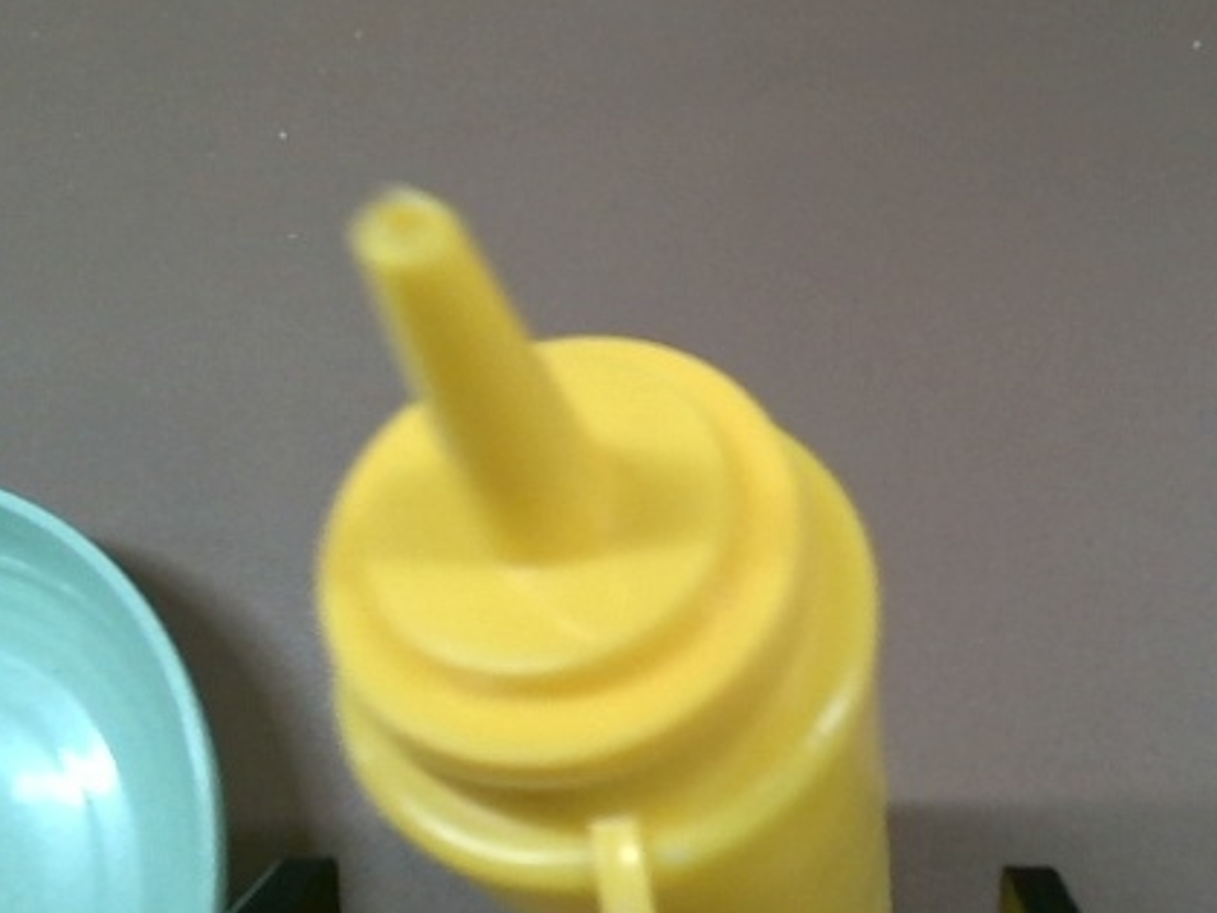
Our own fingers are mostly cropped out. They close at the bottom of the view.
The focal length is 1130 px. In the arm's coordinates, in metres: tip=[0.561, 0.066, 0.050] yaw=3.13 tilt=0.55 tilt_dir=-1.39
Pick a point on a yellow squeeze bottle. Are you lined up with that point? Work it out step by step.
Yellow squeeze bottle: at (595, 584)
Going straight down, the gripper lands at: (681, 893)
Gap right in the image: about 0.011 m, after correcting for the viewing angle (in raw pixels, the point is left of the landing spot)
Gap up in the image: about 0.014 m
Image right, in the arm's axes = (cos(yaw), sin(yaw)) = (cos(3.13), sin(3.13)) = (-1.000, 0.012)
Image up, in the arm's axes = (-sin(yaw), cos(yaw)) = (-0.012, -1.000)
Move = gap right * image right + gap up * image up = 0.011 * (-1.000, 0.012) + 0.014 * (-0.012, -1.000) = (-0.011, -0.014) m
Target = tip + move = (0.561, 0.066) + (-0.011, -0.014) = (0.550, 0.052) m
Length of the move = sqrt((-0.011)^2 + (-0.014)^2) = 0.018 m
Lined up (within 0.02 m)? 0.018 < 0.02, so yes
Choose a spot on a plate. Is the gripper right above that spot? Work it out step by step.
Plate: at (24, 836)
Going straight down, the gripper lands at: (681, 893)
Gap right in the image: about -0.145 m
Gap up in the image: about 0.016 m
Image right, in the arm's axes = (cos(yaw), sin(yaw)) = (cos(3.13), sin(3.13)) = (-1.000, 0.012)
Image up, in the arm's axes = (-sin(yaw), cos(yaw)) = (-0.012, -1.000)
Move = gap right * image right + gap up * image up = -0.145 * (-1.000, 0.012) + 0.016 * (-0.012, -1.000) = (0.145, -0.018) m
Target = tip + move = (0.561, 0.066) + (0.145, -0.018) = (0.706, 0.048) m
Length of the move = sqrt(0.145^2 + (-0.018)^2) = 0.146 m
Lined up (within 0.02 m)? 0.146 >= 0.02, so no
